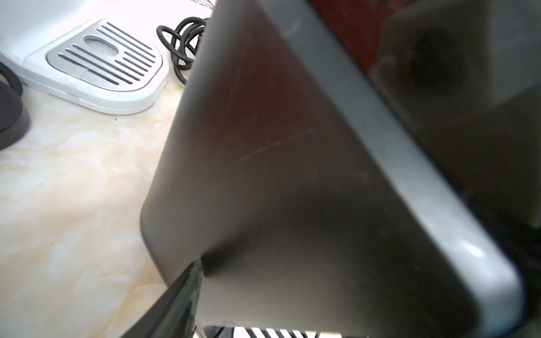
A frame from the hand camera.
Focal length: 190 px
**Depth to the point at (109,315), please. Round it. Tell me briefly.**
About 13 cm.

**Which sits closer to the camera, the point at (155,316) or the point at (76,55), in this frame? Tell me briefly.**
The point at (155,316), I think.

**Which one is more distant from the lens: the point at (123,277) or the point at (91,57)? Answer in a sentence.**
The point at (91,57) sits farther back.

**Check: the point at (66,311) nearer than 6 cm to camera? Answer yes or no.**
No

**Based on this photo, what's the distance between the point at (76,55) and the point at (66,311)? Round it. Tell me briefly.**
Around 20 cm.

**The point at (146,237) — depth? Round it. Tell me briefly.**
Around 15 cm.

